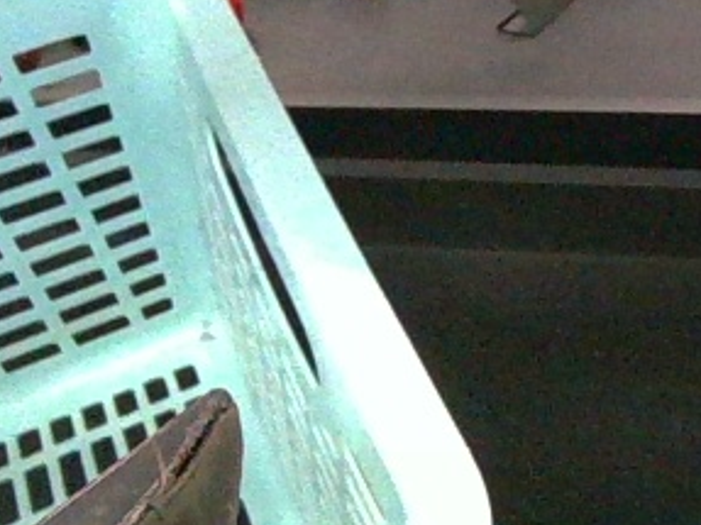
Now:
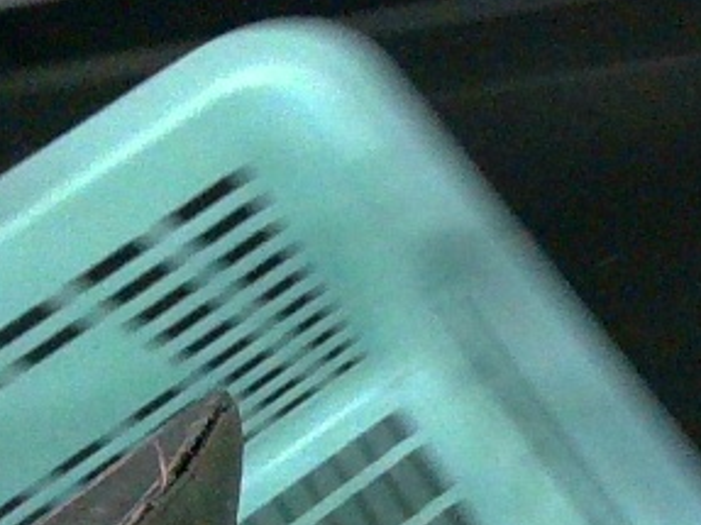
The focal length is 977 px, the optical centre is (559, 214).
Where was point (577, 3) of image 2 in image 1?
[439, 180]
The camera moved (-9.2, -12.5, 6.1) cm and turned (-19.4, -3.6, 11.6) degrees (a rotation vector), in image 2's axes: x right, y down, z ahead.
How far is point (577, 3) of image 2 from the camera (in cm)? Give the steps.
Same point in image 1: (439, 180)
Lens distortion: small
With the camera's turn undone = (439, 180) rotated by (19.4, 3.6, -11.6) degrees = (455, -144)
Shift in y = -144 - 3 = -147 px
Pixels from centre = -144 - 214 = -358 px
Depth = (focal length * move down - pixels from centre * move ahead) / shift = (977 * (-12.5) - (-358) * 6.1) / (-147) = (-12212.5 - (-2183.8)) / (-147) = -10028.7 / (-147) = 68.2 cm
